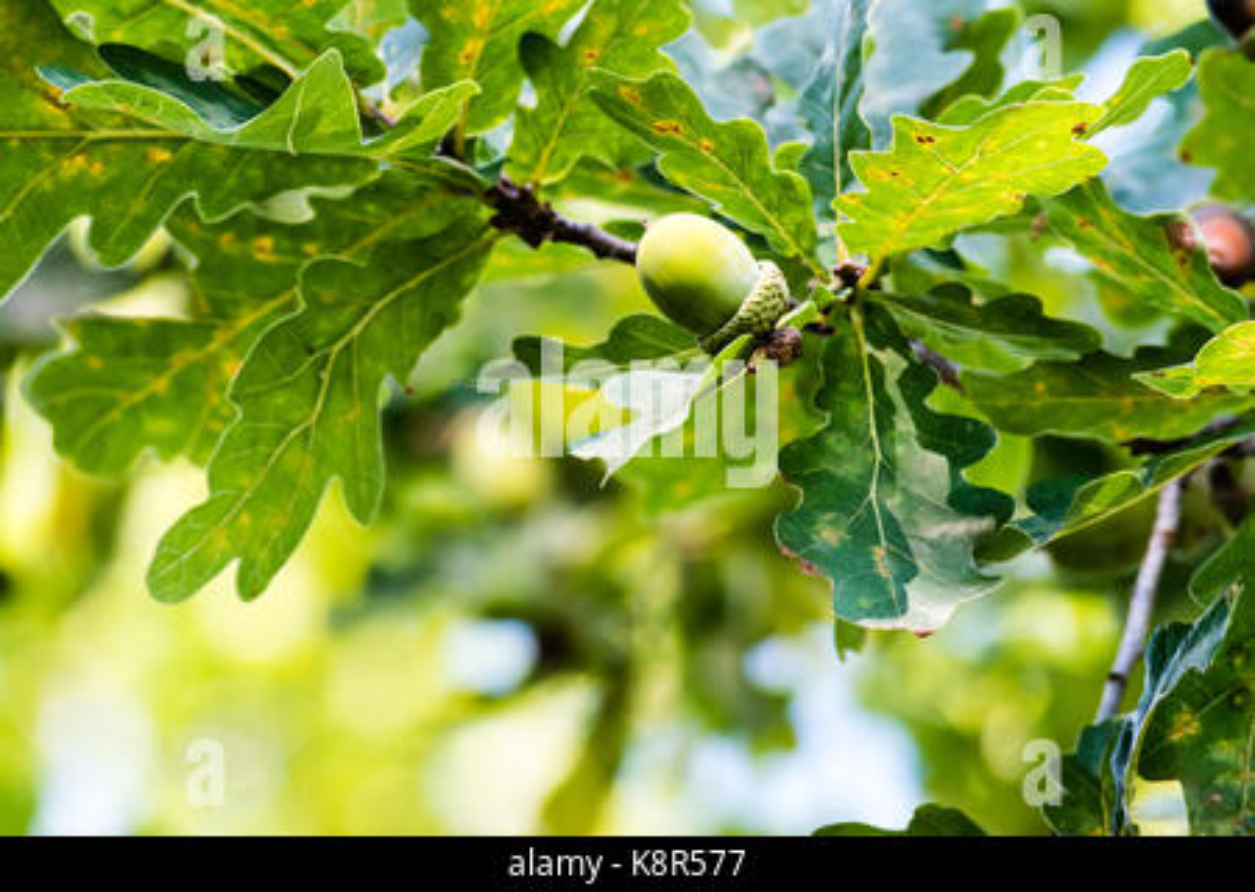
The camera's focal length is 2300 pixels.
[request] Is the brown twig at (1144, 597) more distant from the camera than 180 millimeters? Return JSON.
[reply] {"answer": true}
[request] Estimate how far from the lens the acorn cap is. Use mm. Return JSON.
[reply] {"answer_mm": 359}
[request] Please tell me the depth of the green acorn as seen from the camera. Use mm. Return JSON.
[reply] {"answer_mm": 354}
